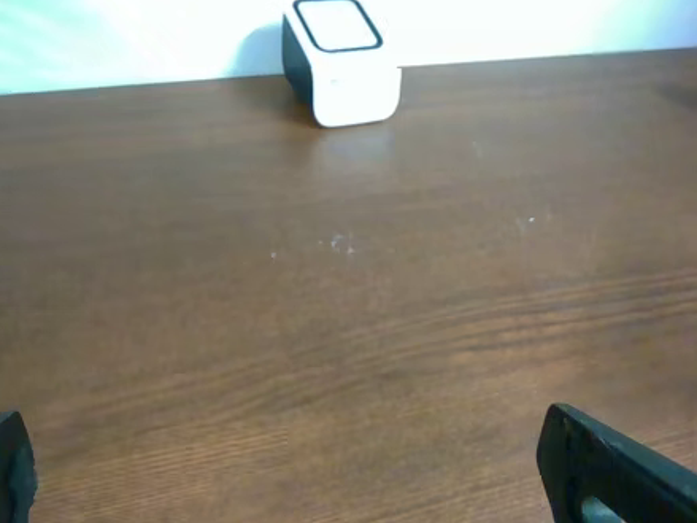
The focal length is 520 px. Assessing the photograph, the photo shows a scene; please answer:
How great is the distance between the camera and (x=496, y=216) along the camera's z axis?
41.3 centimetres

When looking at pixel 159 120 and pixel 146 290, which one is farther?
pixel 159 120

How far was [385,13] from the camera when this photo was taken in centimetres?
58.7

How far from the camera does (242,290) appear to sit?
31.8 centimetres

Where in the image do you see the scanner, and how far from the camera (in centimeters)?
(338,59), 46.4 centimeters

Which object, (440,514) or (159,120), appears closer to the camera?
(440,514)

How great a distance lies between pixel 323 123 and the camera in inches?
19.16

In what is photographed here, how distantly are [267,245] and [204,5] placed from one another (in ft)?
1.003

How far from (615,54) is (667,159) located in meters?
0.305

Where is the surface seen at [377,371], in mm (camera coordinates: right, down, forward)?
(15, 60, 286)

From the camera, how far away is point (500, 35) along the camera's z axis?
66.4 centimetres

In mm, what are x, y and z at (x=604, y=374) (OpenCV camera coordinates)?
(142, 63, 307)

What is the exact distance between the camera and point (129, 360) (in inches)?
10.52

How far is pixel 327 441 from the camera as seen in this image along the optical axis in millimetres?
251

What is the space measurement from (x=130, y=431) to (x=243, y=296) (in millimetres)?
105

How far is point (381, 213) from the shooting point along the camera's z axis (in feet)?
1.303

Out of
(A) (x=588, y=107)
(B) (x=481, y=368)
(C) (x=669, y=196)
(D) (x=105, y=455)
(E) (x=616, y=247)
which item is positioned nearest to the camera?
(D) (x=105, y=455)

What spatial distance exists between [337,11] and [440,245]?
0.274 m
